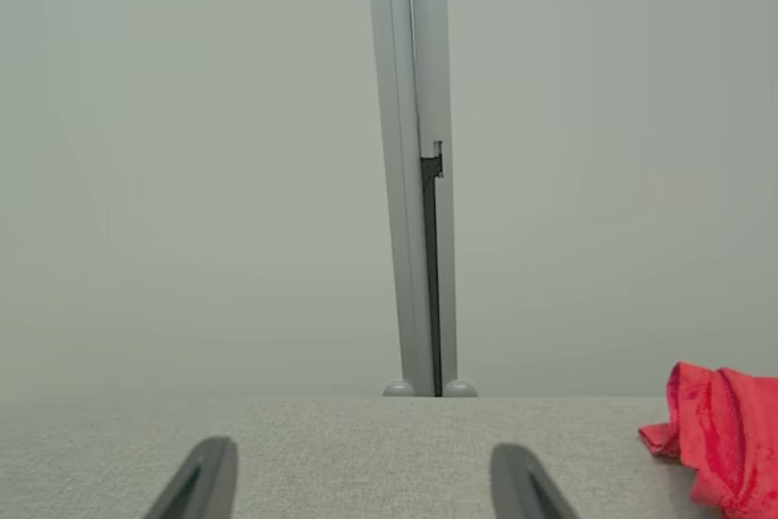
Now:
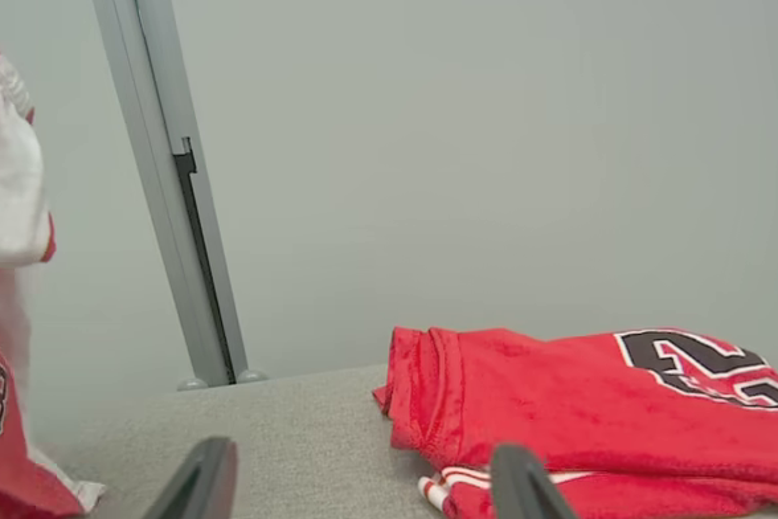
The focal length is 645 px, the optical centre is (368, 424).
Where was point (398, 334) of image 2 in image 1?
[683, 369]
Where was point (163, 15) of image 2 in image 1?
[436, 15]
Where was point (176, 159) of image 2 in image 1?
[423, 162]
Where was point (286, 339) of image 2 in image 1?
[500, 352]
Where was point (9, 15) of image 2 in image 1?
[290, 11]
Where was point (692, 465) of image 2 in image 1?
out of view
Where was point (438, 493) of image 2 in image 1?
out of view
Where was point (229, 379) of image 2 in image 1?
[436, 387]
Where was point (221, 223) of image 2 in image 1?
[456, 227]
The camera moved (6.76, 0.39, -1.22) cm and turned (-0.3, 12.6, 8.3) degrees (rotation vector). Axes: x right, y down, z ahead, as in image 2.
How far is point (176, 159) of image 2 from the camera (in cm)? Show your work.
Match in image 1: (423, 162)
Lens distortion: small
Without the rotation = (423, 162) rotated by (0.3, -12.6, -8.3) degrees = (242, 160)
Shift in x = 242 - 176 = 66 px
Pixels from centre = 242 - 368 = -126 px
Depth = (focal length · move right - pixels from centre · move ahead) / shift = (645 · 6.76 - (-126) · (-1.22)) / 66 = (4360.2 - 153.72) / 66 = 4206.48 / 66 = 63.7 cm
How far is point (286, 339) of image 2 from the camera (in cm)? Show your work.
Match in image 1: (500, 352)
Lens distortion: small
Without the rotation = (500, 352) rotated by (0.3, -12.6, -8.3) degrees = (345, 342)
Shift in x = 345 - 286 = 59 px
Pixels from centre = 345 - 368 = -23 px
Depth = (focal length · move right - pixels from centre · move ahead) / shift = (645 · 6.76 - (-23) · (-1.22)) / 59 = (4360.2 - 28.06) / 59 = 4332.14 / 59 = 73.4 cm
